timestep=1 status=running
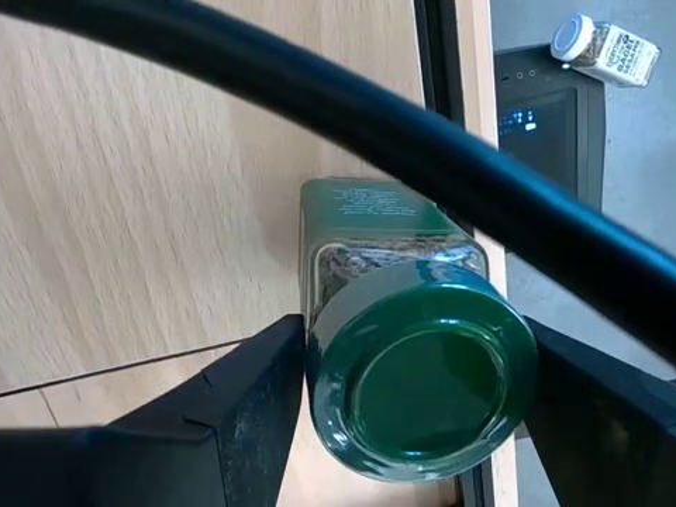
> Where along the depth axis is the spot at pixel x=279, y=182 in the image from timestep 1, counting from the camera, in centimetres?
Roughly 17.3 centimetres.
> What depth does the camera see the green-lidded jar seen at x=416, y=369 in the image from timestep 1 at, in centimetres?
Estimated at 8.3 centimetres.
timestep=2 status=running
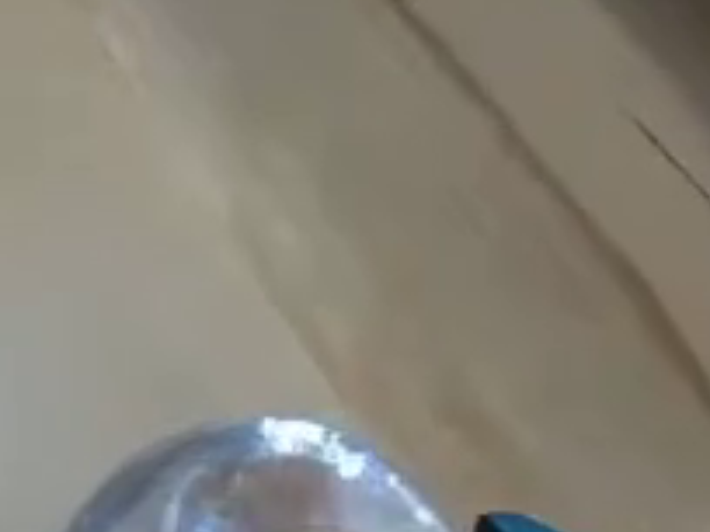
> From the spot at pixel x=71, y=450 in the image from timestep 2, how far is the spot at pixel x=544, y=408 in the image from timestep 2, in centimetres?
approx 6.6 centimetres
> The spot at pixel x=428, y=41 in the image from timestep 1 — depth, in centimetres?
That's 17.1 centimetres.
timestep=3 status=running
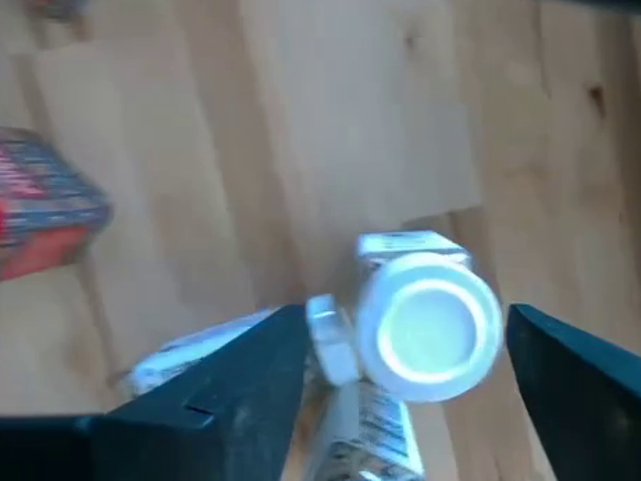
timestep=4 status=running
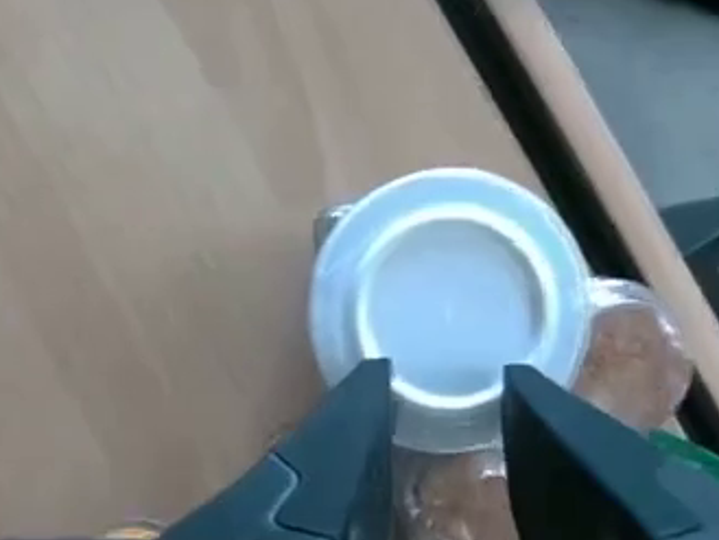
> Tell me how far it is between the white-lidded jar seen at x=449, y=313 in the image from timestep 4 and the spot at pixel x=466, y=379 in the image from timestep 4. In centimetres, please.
About 1.1 centimetres apart.
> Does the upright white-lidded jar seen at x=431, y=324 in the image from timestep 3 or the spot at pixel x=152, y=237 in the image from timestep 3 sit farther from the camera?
The spot at pixel x=152, y=237 in the image from timestep 3 is further.
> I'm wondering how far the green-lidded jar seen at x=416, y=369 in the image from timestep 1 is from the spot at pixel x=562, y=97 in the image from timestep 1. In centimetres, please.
Best guess: 51.9 centimetres.
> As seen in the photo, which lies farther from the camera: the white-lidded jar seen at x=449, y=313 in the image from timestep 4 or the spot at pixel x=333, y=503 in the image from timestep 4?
The white-lidded jar seen at x=449, y=313 in the image from timestep 4 is further.
